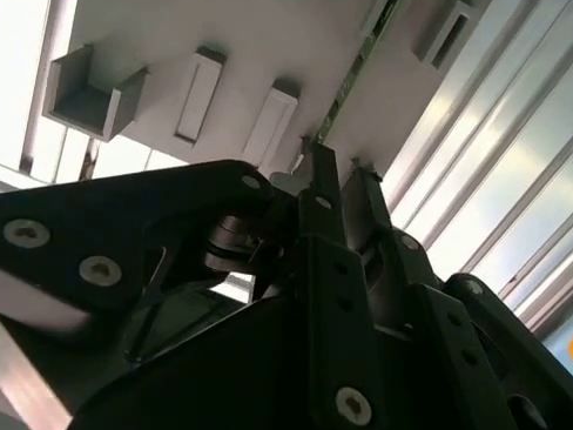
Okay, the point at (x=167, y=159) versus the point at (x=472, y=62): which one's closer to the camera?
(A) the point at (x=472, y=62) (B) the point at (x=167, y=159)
A
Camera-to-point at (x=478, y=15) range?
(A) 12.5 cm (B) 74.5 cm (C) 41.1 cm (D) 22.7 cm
D
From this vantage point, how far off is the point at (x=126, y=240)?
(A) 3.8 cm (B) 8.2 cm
B
